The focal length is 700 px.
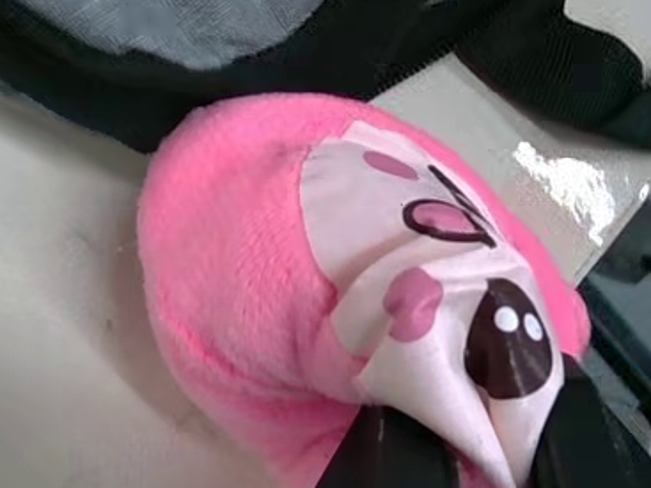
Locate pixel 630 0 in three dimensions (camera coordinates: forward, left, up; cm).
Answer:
(19.2, -8.6, 6.9)

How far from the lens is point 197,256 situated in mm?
97

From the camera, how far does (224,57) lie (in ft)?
0.440

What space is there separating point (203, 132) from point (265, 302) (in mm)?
37

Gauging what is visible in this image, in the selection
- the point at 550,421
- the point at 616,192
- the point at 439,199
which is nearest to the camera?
the point at 550,421

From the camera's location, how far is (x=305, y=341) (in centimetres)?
8.1

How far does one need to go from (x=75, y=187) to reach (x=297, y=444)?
0.062 metres

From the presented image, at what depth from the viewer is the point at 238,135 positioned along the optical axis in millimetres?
109

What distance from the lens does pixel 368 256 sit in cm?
7.9

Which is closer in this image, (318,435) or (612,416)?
(612,416)

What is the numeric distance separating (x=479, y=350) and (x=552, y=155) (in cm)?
12.8

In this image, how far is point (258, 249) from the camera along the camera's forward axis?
0.291 feet

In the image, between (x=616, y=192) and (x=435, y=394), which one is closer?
(x=435, y=394)

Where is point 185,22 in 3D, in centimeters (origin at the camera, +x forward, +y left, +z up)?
(13.1, 2.5, 4.0)

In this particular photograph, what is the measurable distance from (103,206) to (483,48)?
0.098m

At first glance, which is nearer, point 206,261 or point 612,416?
point 612,416

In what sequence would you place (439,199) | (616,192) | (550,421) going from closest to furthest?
1. (550,421)
2. (439,199)
3. (616,192)

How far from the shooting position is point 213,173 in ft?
0.344

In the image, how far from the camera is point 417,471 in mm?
61

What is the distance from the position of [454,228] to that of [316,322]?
19 mm

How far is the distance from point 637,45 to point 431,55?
0.069 metres

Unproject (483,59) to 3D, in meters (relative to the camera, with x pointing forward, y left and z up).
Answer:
(0.171, -0.039, 0.045)

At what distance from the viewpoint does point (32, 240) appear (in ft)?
0.399
